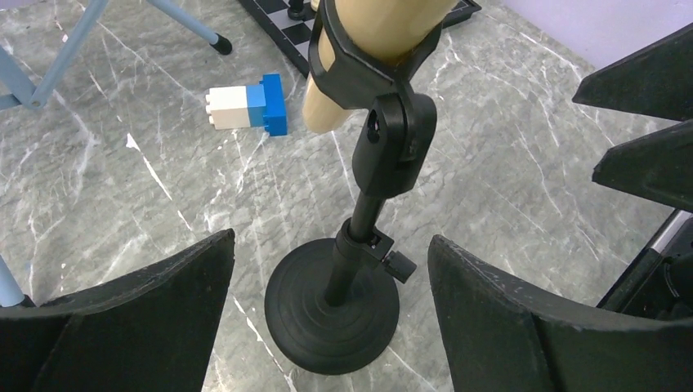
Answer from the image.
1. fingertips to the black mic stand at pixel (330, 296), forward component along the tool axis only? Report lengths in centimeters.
about 3.5 centimeters
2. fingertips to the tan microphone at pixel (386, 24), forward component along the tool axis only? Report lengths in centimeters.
about 2.2 centimeters
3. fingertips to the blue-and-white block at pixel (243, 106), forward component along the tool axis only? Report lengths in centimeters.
about 22.7 centimeters
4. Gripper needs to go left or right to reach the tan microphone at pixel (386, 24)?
right
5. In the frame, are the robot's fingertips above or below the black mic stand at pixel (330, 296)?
above
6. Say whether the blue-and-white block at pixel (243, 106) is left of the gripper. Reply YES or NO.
YES
